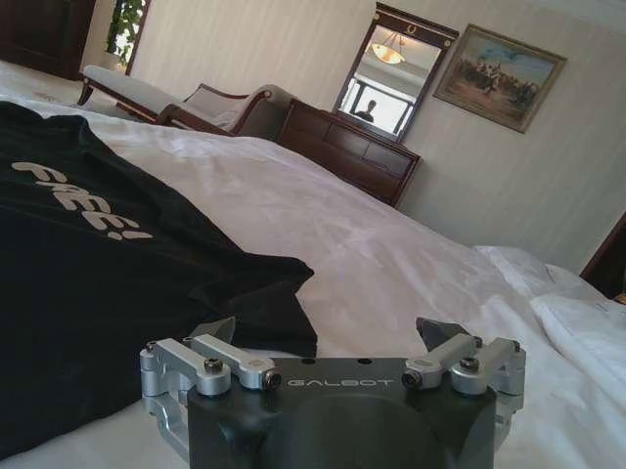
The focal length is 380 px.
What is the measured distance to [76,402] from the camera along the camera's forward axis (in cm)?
21.2

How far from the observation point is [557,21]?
9.608 ft

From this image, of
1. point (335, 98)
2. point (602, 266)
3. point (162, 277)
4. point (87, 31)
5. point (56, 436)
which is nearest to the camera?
point (56, 436)

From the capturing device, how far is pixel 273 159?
4.216 ft

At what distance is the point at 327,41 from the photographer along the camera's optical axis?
3498 millimetres

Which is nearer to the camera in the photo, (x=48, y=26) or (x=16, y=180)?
(x=16, y=180)

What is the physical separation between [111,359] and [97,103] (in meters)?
4.440

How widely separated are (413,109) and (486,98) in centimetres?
59.0

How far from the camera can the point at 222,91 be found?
153.79 inches

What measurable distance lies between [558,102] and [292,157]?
8.730 ft

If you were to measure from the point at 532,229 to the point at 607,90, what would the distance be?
45.79 inches

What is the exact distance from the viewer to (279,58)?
144.28 inches

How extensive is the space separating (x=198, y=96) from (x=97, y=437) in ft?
13.424

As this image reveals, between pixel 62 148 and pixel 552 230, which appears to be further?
pixel 552 230

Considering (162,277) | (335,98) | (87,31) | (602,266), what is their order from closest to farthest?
(162,277)
(602,266)
(335,98)
(87,31)

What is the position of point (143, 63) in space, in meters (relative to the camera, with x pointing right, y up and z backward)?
(-1.800, 1.888, -4.155)

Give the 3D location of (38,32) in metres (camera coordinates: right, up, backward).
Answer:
(-2.814, 2.132, -3.975)

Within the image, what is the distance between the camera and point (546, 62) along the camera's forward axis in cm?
298.1

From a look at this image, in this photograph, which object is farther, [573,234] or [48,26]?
[48,26]

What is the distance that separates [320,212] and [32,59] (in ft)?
15.265

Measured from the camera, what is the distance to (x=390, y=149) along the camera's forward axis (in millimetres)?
2998

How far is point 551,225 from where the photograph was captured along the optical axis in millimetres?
3142

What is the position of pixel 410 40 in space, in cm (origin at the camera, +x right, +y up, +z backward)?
(86.4, 166.4, -322.8)
